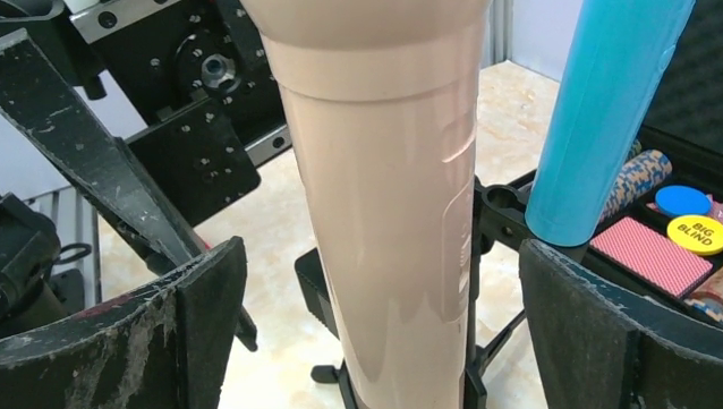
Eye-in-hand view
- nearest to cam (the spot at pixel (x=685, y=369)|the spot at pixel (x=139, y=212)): spot at pixel (x=685, y=369)
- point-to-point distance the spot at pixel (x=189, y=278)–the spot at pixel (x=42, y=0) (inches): 8.3
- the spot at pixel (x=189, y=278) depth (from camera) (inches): 4.5
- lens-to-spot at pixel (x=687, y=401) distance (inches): 2.5
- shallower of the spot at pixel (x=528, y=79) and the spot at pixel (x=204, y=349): spot at pixel (x=204, y=349)
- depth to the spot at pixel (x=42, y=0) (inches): 9.6
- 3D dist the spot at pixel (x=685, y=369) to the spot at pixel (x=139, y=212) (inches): 6.1
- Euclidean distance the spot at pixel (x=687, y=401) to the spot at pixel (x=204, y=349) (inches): 3.9
